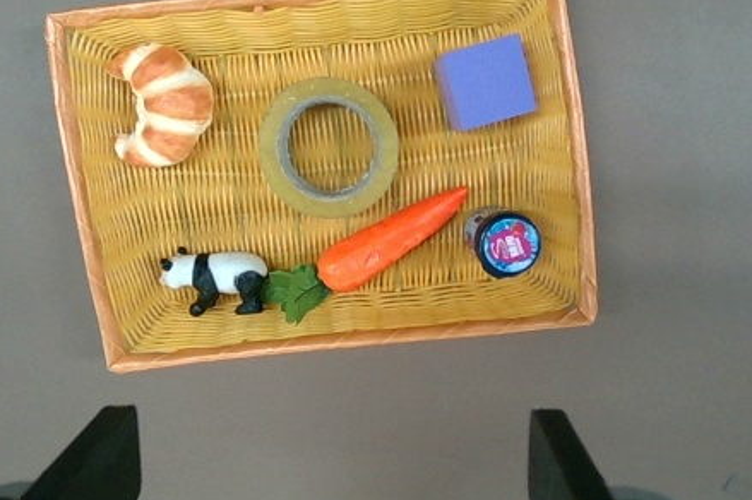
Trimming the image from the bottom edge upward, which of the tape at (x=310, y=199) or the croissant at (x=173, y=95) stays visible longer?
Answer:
the croissant
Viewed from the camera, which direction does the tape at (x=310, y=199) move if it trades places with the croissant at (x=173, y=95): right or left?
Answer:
left
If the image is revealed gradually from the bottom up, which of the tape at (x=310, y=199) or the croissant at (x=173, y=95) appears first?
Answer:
the tape
